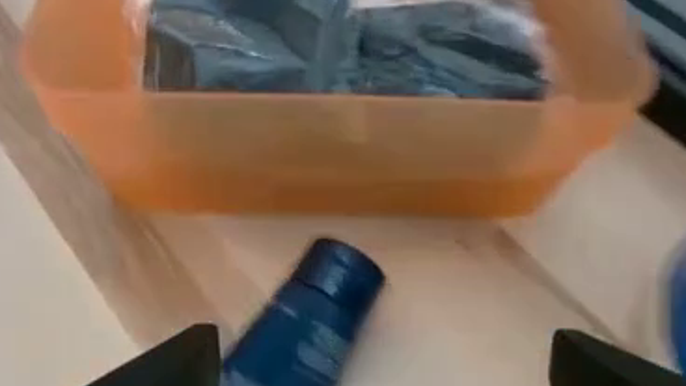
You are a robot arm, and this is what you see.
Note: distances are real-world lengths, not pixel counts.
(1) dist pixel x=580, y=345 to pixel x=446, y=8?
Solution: Approximately 16.5 cm.
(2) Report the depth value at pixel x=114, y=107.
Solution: Looks like 18.0 cm.
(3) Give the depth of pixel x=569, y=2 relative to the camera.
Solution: 22.9 cm from the camera.
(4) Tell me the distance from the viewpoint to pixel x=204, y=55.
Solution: Roughly 19.9 cm from the viewpoint.
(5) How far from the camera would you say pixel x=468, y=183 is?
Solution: Roughly 21.2 cm from the viewpoint.
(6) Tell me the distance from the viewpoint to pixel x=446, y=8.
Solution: It's roughly 23.2 cm from the lens.
